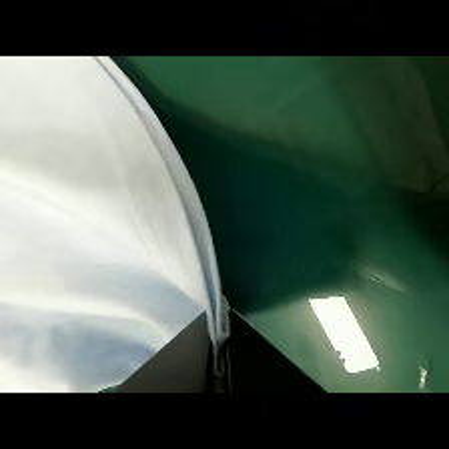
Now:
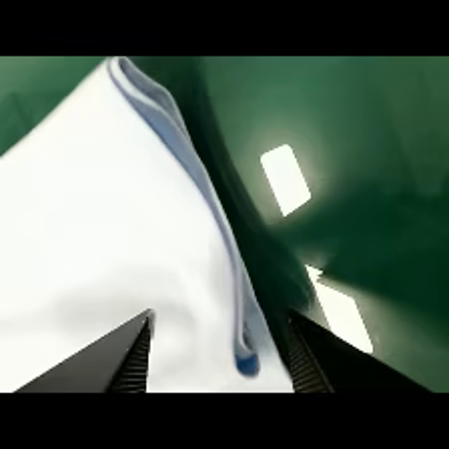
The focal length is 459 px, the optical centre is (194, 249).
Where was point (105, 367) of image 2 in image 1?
on the gripper
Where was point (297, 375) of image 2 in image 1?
on the gripper
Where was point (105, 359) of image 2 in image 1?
on the gripper
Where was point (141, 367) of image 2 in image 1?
on the gripper
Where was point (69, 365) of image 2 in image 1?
on the gripper
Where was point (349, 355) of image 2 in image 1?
on the gripper
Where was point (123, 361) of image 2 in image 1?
on the gripper
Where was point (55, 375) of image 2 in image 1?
on the gripper
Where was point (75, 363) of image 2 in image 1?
on the gripper
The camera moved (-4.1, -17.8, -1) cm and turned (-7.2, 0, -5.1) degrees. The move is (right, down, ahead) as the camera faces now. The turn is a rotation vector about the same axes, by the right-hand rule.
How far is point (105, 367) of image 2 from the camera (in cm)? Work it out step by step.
Same point in image 1: it moves with the camera, so can't triangulate
Depth ≈ 11.9 cm
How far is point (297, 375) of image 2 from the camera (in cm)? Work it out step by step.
Same point in image 1: it moves with the camera, so can't triangulate
Depth ≈ 14.7 cm
